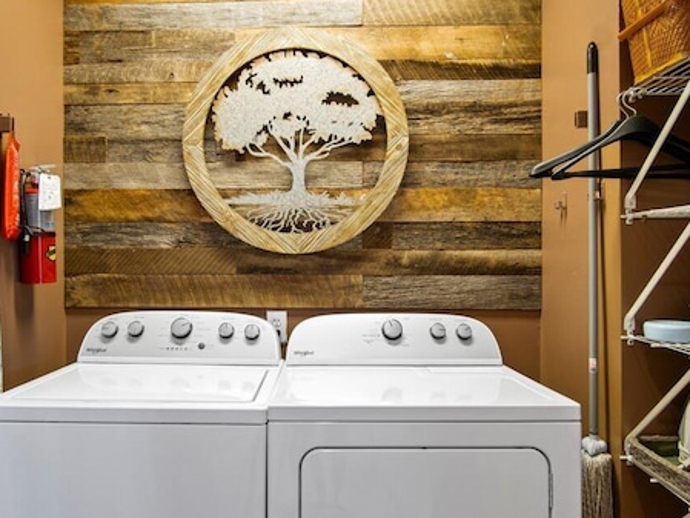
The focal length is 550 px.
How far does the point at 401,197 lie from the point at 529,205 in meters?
0.47

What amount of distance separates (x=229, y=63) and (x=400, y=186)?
769 mm

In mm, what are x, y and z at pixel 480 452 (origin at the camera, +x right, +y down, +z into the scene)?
(299, 431, 1236)

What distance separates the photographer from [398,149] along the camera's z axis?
2.00m

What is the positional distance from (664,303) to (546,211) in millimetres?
606

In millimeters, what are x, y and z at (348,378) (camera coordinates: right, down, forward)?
(7, 345, 1579)

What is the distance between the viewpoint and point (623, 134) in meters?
1.39

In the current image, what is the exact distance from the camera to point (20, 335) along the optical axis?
1750 mm

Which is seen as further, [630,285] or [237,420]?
[630,285]

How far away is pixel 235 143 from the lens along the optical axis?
1.98 metres

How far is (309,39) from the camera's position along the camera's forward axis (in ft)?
6.50

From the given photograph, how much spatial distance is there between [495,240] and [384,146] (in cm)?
54

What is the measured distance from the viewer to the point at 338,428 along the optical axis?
1.22 metres

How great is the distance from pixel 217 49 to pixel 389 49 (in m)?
0.64

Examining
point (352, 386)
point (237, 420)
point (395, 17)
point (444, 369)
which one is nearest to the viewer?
point (237, 420)

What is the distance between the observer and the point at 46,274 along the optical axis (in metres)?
1.71

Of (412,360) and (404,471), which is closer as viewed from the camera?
(404,471)

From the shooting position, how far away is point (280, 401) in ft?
4.13

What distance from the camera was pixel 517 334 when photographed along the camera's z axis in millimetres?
2079

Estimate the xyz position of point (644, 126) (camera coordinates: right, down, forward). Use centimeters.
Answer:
(74, -33, 139)

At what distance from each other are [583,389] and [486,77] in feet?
3.76

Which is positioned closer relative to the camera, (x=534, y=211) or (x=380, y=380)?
(x=380, y=380)

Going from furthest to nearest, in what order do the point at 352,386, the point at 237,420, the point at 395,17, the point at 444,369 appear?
the point at 395,17 → the point at 444,369 → the point at 352,386 → the point at 237,420
